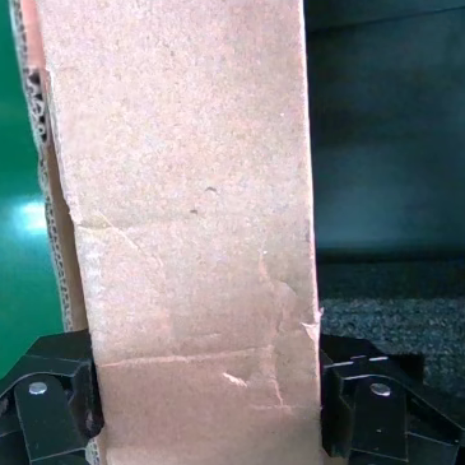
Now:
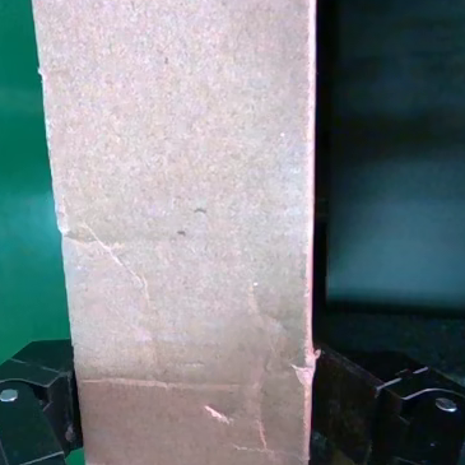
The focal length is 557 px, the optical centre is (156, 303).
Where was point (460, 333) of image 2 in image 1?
[385, 271]
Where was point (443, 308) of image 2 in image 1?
[371, 254]
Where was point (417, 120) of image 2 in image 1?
[334, 86]
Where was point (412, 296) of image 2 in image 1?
[343, 245]
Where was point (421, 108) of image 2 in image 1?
[336, 76]
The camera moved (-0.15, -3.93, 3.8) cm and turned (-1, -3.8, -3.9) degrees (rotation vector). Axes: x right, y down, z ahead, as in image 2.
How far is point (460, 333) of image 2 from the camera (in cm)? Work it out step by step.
Same point in image 1: (385, 271)
Lens distortion: small
Corrected for the turn = (385, 271) rotated by (1, 3.8, 3.9) degrees = (432, 278)
Disparity in y = 278 − 333 = -55 px
Pixels from centre = 278 − 303 = -25 px
Depth = (focal length × move down − pixels from centre × move ahead) ÷ disparity = (557 × (-3.93) − (-25) × 3.8) ÷ (-55) = (-2189.01 − (-95)) ÷ (-55) = -2094.01 ÷ (-55) = 38.1 cm
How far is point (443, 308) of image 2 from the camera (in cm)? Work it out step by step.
Same point in image 1: (371, 254)
Lens distortion: small
Corrected for the turn = (371, 254) rotated by (1, 3.8, 3.9) degrees = (418, 259)
Disparity in y = 259 − 308 = -49 px
Pixels from centre = 259 − 303 = -44 px
Depth = (focal length × move down − pixels from centre × move ahead) ÷ disparity = (557 × (-3.93) − (-44) × 3.8) ÷ (-49) = (-2189.01 − (-167.2)) ÷ (-49) = -2021.81 ÷ (-49) = 41.3 cm
